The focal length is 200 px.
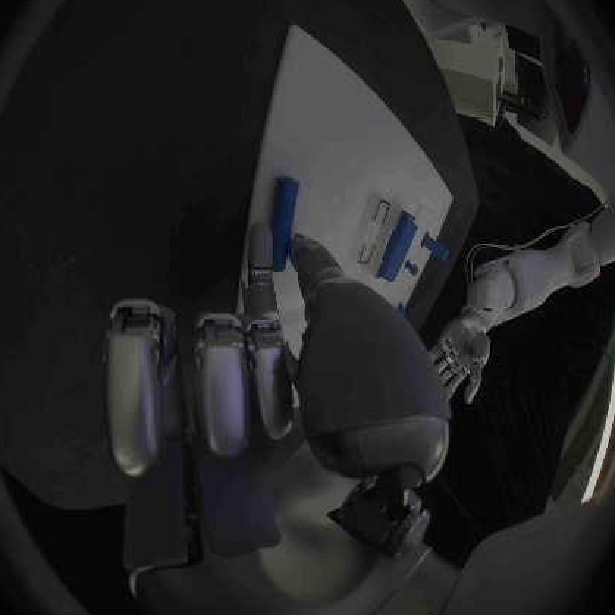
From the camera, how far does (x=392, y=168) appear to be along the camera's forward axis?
17.6 cm

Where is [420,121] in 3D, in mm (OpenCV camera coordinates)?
(136, -170, 169)

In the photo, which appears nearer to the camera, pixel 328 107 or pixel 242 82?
pixel 242 82

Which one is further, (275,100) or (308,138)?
(308,138)

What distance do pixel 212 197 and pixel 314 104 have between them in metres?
0.083

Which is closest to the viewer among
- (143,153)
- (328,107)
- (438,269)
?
(143,153)

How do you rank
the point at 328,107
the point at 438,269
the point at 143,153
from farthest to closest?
1. the point at 438,269
2. the point at 328,107
3. the point at 143,153

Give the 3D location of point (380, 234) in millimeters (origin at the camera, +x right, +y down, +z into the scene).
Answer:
(78, -61, 197)

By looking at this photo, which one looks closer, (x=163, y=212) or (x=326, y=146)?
(x=163, y=212)

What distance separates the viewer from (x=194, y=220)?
10.1cm

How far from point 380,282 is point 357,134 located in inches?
6.93

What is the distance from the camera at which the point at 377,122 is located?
13.8 cm

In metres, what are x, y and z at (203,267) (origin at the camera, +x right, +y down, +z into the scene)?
(-0.070, -0.021, 0.120)

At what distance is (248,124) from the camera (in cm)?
9.0

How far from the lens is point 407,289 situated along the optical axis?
1.178 ft

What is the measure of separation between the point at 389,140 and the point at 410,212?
0.334 ft

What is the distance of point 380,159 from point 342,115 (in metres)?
0.061

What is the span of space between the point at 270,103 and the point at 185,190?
0.211 feet

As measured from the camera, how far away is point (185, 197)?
91mm

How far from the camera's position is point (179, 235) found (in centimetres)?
9.9

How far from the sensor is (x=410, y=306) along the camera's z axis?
440 mm

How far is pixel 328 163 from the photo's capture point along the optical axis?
0.432 ft

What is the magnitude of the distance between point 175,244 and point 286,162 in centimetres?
8.2
